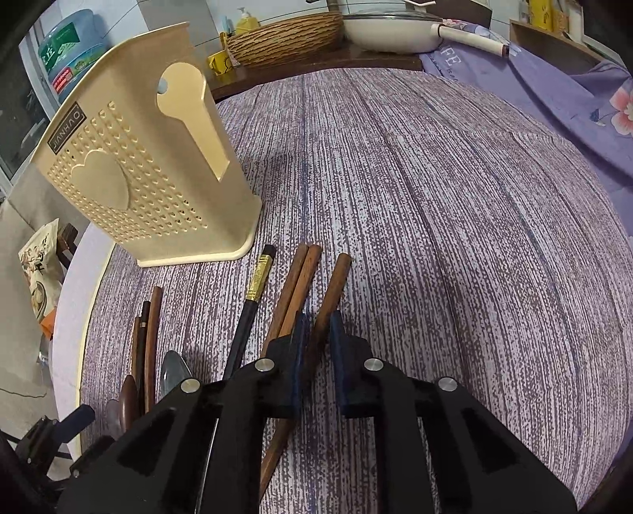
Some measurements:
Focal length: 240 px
Distance of the cream perforated utensil holder near x=131, y=186 from the lens? Measure in millimetres. The distance between the camera and the cream perforated utensil holder near x=131, y=186 comes out to 108 mm.
I want the one farther from the camera, the spot at pixel x=395, y=351 or the black chopstick near x=253, y=300. Comparing the spot at pixel x=395, y=351 with the black chopstick near x=253, y=300, the object at greater depth is the black chopstick near x=253, y=300.
So how far away from us is the spot at pixel x=293, y=399 in this picture? Measure in millimetres. The estimated depth of the spot at pixel x=293, y=399 from the camera is 68 mm.
Which is closest to the camera between the spot at pixel x=261, y=307 and the spot at pixel x=142, y=271? Of the spot at pixel x=261, y=307 and the spot at pixel x=142, y=271, the lower depth value goes to the spot at pixel x=261, y=307.
How far off is the spot at pixel x=207, y=386 from whoever took this picture? Measure in millimetres. The spot at pixel x=207, y=386 has a depth from the camera of 69 mm.
What's the spatial distance between the black chopstick near x=253, y=300 and the cream perforated utensil holder near x=131, y=186? Measure in millimetres. The distance from the black chopstick near x=253, y=300 to the cream perforated utensil holder near x=131, y=186 is 103 mm.
The spot at pixel x=351, y=114 closer than the spot at pixel x=158, y=350? Answer yes or no. no
how far apart the spot at pixel x=293, y=399 and the spot at pixel x=261, y=307
Measure in millimetres. The spot at pixel x=293, y=399 and the spot at pixel x=261, y=307 are 82 mm apart.
